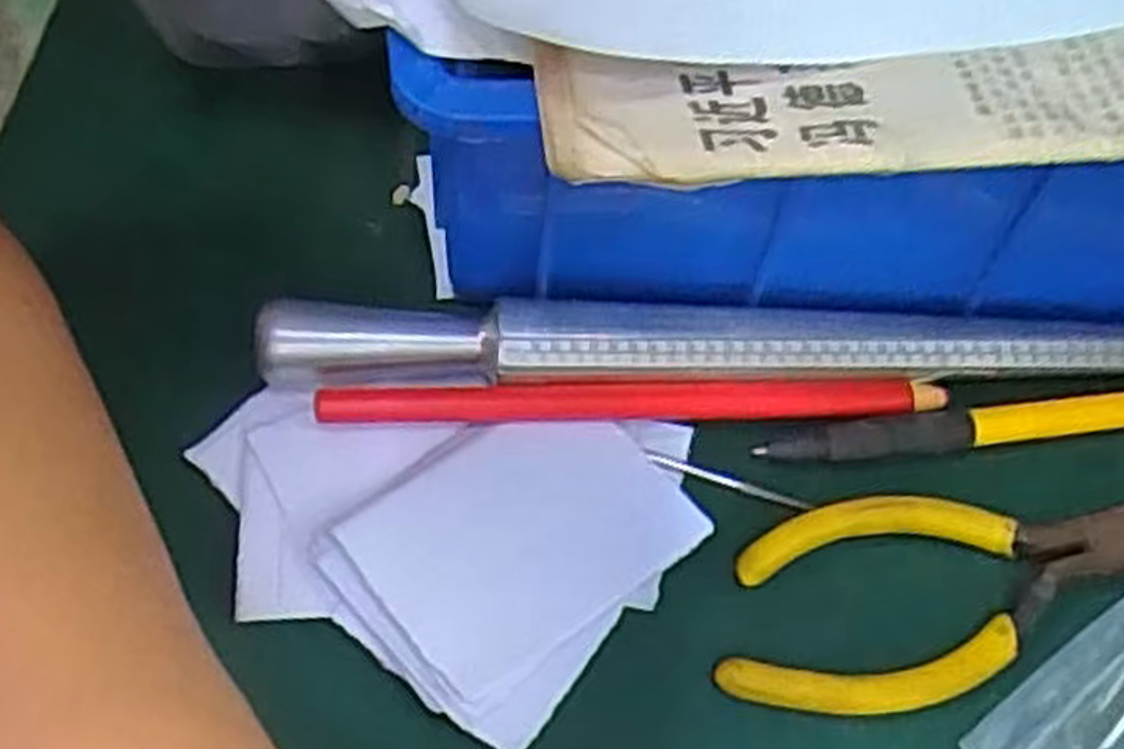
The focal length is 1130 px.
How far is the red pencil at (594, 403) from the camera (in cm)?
28.2
